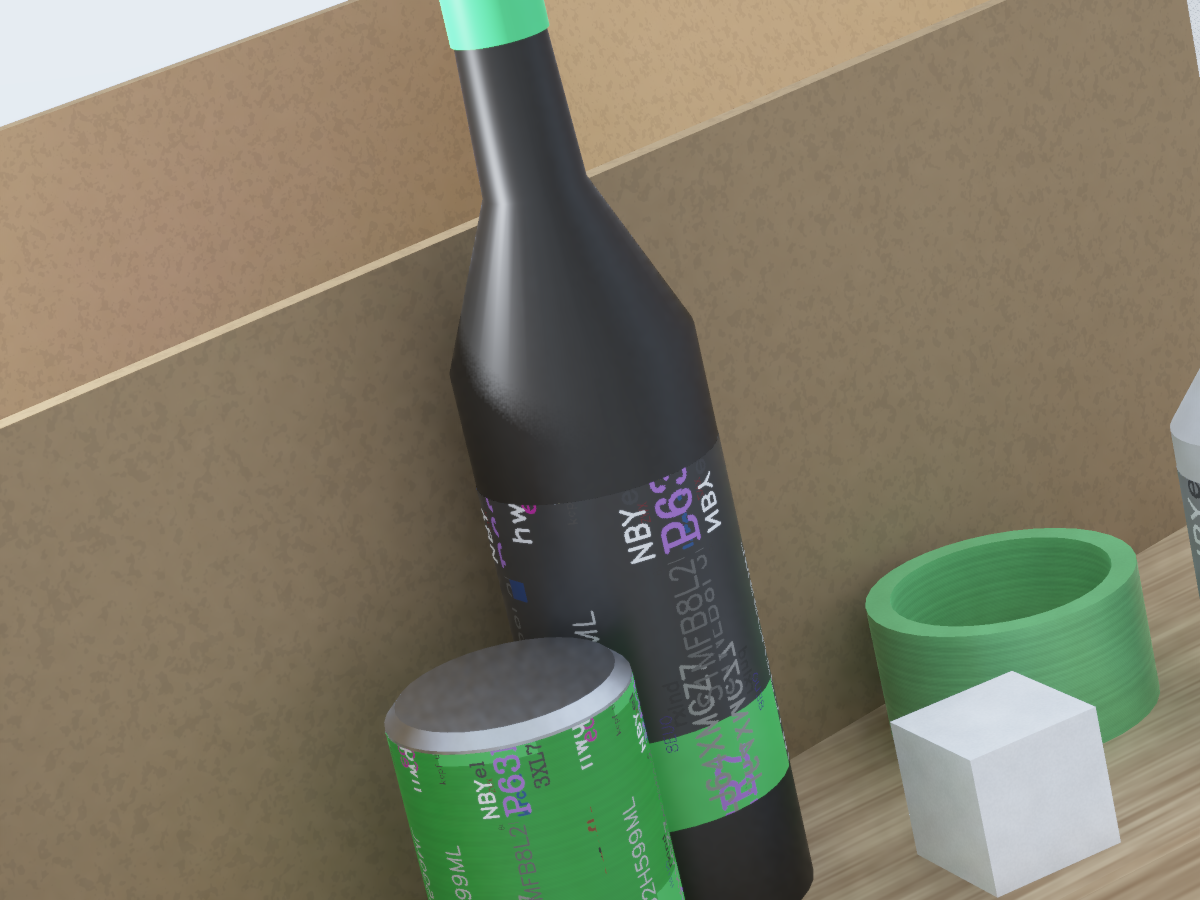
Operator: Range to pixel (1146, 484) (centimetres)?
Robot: 128.9
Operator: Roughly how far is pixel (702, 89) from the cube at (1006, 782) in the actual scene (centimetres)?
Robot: 52.3
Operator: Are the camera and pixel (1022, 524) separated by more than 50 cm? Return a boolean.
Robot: true
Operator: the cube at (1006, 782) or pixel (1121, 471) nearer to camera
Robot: cube at (1006, 782)
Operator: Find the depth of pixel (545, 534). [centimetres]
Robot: 102.0
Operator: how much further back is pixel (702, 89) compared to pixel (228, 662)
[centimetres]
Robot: 46.8
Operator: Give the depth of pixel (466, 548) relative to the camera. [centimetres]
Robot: 107.5
